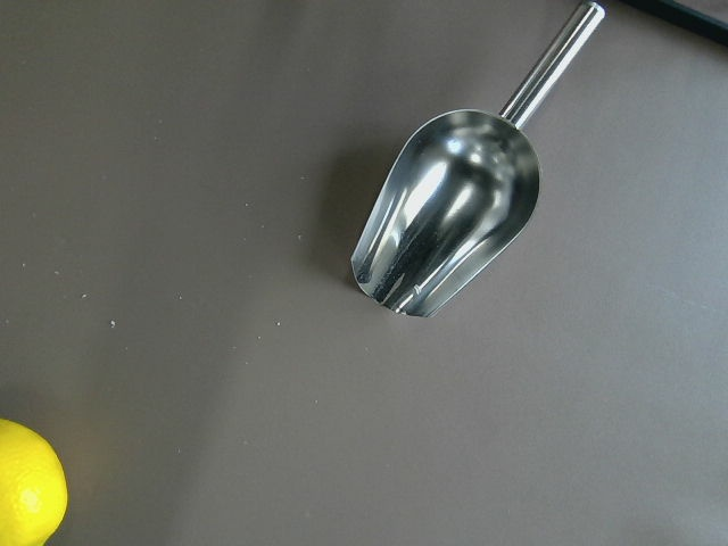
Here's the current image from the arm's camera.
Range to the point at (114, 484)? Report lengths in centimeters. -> 36.1 centimeters
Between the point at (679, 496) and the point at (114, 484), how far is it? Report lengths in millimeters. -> 412 millimeters
